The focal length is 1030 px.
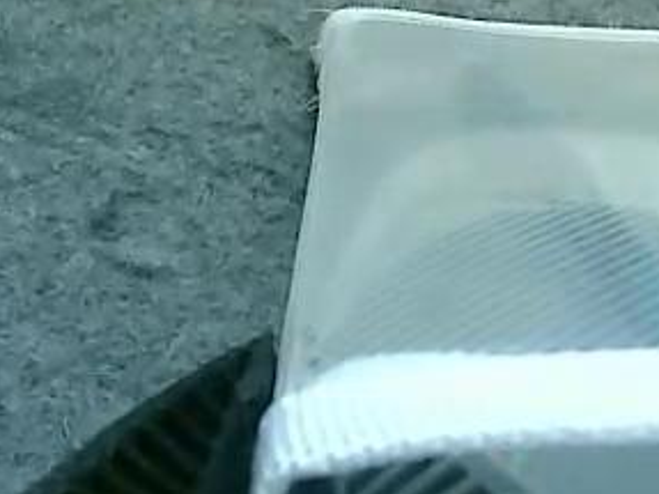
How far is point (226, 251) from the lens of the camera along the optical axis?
285 mm

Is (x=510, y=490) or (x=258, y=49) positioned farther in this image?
(x=258, y=49)

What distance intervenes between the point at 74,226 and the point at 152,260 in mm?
24

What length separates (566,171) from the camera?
0.918 ft

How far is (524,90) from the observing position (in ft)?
0.938

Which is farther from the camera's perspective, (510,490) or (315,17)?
(315,17)

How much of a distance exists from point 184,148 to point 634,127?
0.124 metres

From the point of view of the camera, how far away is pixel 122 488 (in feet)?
0.338

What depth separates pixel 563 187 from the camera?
0.278 meters

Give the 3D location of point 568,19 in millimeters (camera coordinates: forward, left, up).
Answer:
(297, -68, 65)

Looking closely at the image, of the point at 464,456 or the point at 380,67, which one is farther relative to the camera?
the point at 380,67

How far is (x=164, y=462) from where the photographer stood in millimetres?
108

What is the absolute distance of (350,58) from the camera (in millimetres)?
291

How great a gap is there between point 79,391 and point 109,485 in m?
0.182

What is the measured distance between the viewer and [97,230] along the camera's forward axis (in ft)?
0.935

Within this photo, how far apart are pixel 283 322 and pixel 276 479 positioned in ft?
0.573

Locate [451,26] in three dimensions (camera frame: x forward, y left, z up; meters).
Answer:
(0.294, -0.035, 0.063)
